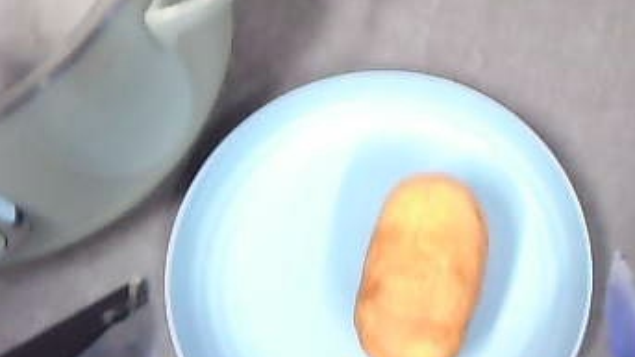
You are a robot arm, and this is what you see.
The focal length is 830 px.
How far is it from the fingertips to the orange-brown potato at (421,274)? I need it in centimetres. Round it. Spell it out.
twenty-two centimetres

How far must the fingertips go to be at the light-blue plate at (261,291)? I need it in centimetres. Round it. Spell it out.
twenty-eight centimetres

